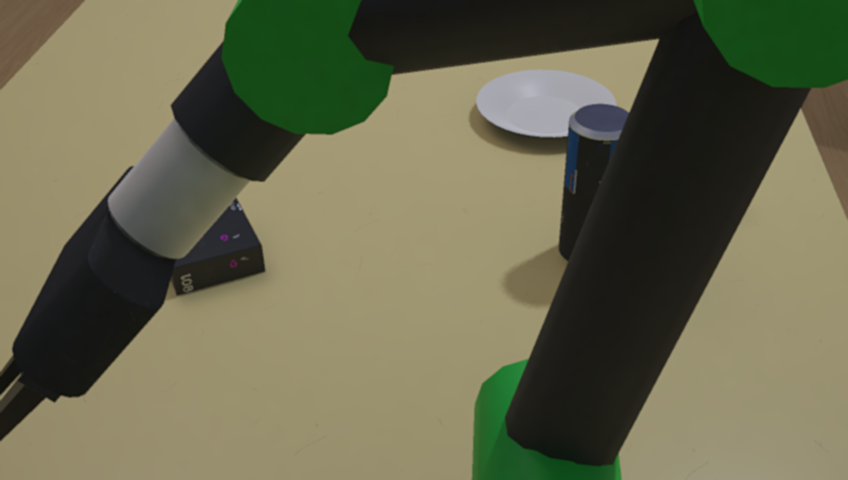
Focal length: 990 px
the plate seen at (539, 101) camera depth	1064 millimeters.
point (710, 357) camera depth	746 millimeters.
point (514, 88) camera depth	1073 millimeters.
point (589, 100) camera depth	1051 millimeters.
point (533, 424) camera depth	421 millimeters.
